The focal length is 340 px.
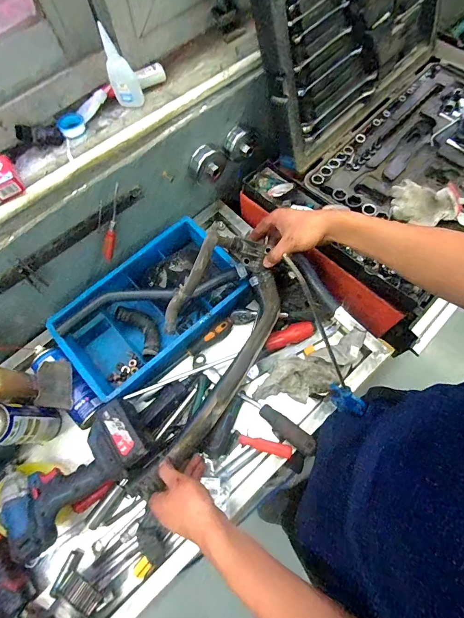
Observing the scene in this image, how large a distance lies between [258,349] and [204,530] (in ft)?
0.931

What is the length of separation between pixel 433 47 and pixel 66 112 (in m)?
0.875

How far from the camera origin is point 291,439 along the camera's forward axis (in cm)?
58.2

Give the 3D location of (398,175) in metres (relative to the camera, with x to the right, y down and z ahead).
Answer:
(0.358, -0.288, 0.736)

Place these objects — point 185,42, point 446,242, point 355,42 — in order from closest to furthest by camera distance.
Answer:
point 446,242 < point 185,42 < point 355,42

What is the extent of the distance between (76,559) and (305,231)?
26.22 inches

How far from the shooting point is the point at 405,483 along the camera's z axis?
401 mm

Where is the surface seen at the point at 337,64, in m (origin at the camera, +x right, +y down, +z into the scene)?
(0.203, -0.471, 0.658)

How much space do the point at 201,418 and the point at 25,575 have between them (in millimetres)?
391

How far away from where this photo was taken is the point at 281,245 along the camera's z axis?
55.4 cm

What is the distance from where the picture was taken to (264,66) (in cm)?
58.7

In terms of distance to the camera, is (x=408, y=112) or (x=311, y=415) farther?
(x=408, y=112)

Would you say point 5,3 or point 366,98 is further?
point 5,3

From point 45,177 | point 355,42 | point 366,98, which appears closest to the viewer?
point 45,177

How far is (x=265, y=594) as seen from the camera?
38.8 cm

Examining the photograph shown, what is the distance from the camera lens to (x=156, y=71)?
1.747 feet

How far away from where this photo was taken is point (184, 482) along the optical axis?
0.477m

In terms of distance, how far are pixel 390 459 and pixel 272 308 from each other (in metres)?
0.288

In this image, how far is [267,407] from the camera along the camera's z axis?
0.603 meters

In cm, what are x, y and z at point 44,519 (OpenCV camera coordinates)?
(-29.0, 32.6, 52.5)

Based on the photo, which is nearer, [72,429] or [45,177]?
[45,177]

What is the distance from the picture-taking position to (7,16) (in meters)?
1.090

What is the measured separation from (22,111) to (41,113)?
0.087 ft
